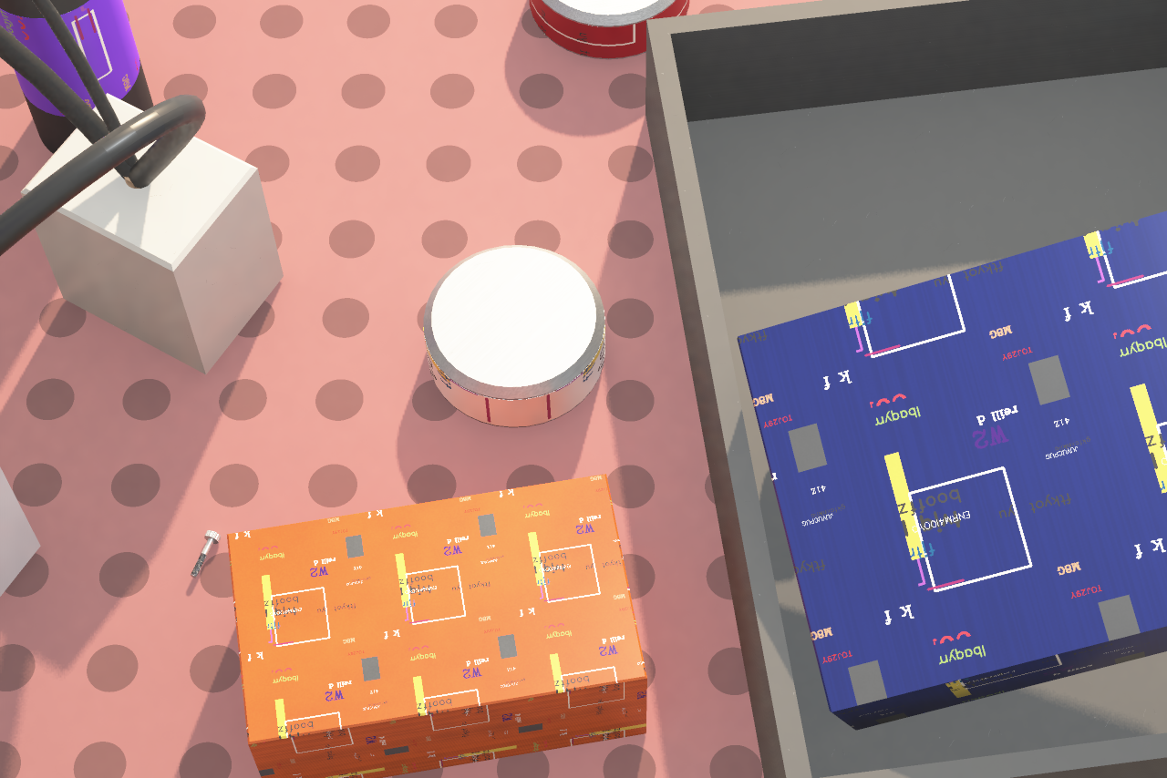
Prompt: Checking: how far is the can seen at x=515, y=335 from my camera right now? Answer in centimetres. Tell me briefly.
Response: Approximately 103.9 cm.

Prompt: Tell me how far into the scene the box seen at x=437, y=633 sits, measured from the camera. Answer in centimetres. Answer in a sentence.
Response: The box seen at x=437, y=633 sits about 93.3 cm away.

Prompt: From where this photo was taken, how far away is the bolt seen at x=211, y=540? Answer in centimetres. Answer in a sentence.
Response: The camera is 102.2 cm from the bolt seen at x=211, y=540.

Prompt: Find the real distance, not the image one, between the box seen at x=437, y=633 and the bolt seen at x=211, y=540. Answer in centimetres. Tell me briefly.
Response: Just about 14.4 cm.

